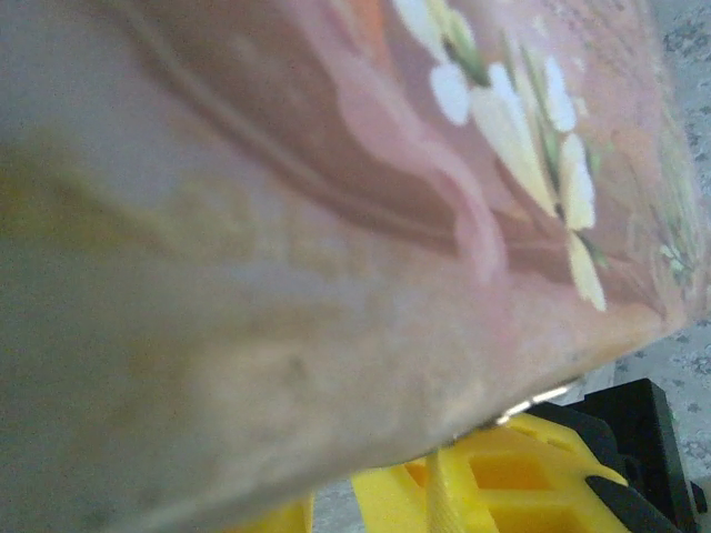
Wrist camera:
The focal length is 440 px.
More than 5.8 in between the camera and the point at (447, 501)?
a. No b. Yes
a.
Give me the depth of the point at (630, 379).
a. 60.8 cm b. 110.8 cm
a.
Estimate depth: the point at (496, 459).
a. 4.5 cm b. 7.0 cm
b.
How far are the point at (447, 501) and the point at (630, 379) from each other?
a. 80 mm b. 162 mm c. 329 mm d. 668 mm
d.
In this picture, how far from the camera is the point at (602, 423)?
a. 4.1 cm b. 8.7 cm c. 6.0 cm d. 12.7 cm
d.
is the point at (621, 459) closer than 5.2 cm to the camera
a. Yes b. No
b.
